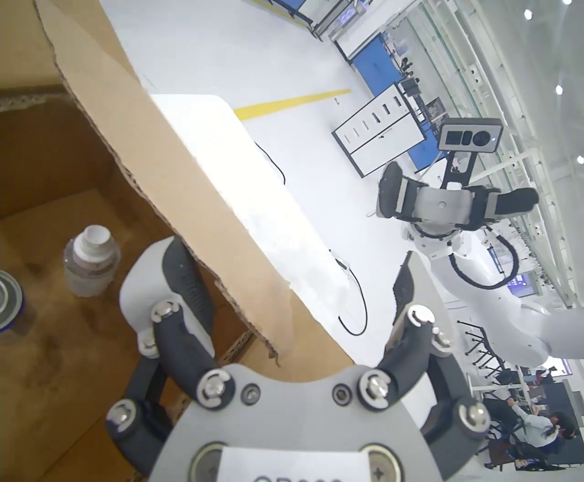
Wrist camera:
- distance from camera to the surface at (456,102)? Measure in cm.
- Roughly 486 centimetres
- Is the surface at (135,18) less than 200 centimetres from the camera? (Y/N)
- Y
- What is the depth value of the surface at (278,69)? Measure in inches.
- Roughly 88 inches
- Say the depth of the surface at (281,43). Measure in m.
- Roughly 2.55 metres
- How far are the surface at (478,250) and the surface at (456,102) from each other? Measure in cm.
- Roughly 657 centimetres
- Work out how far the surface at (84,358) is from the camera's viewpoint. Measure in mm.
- Roughly 199 millimetres
